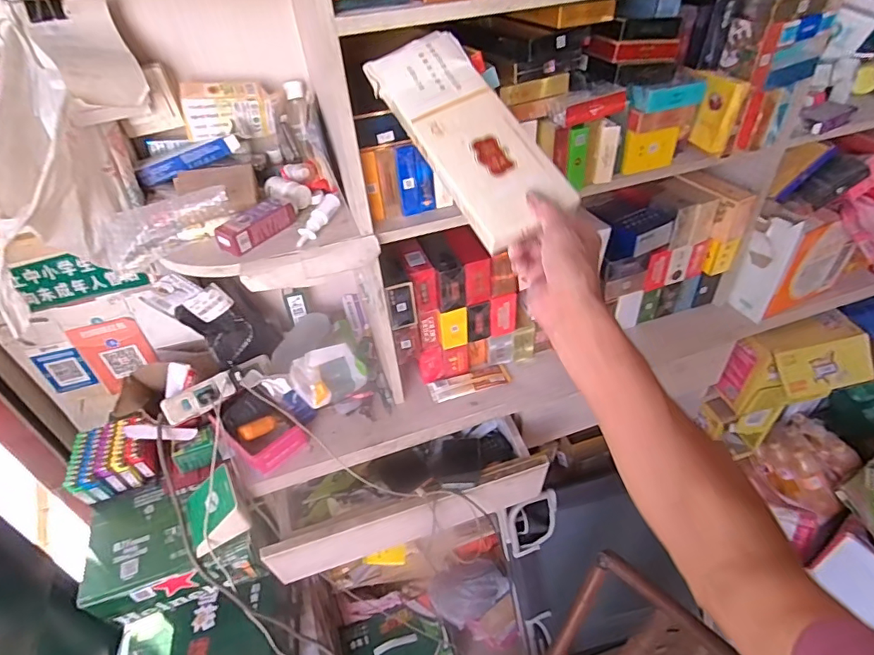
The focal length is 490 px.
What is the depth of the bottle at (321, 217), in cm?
71.2
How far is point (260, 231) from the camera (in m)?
0.680
